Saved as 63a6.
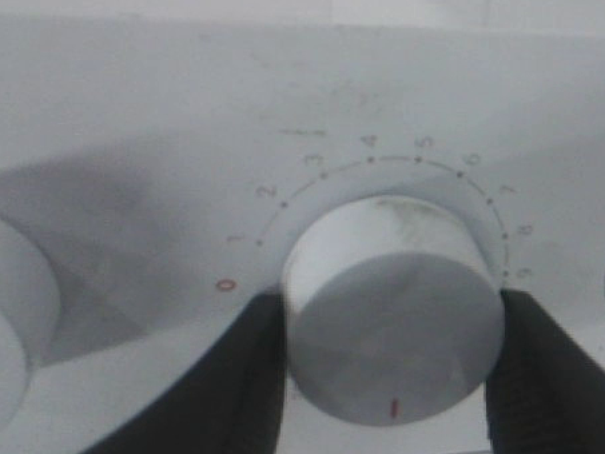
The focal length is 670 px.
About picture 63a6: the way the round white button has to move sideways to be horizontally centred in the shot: left.
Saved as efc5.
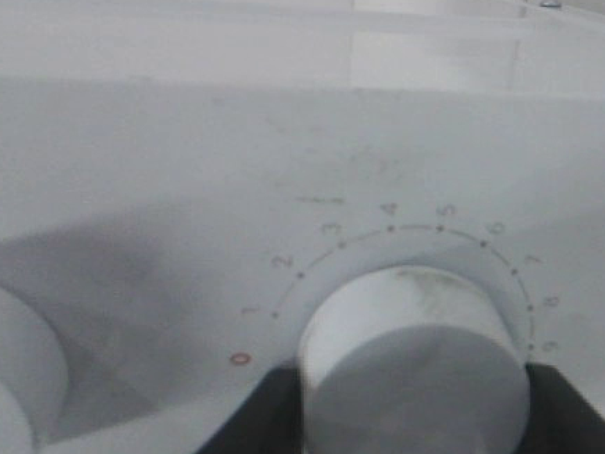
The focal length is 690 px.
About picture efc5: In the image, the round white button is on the right.
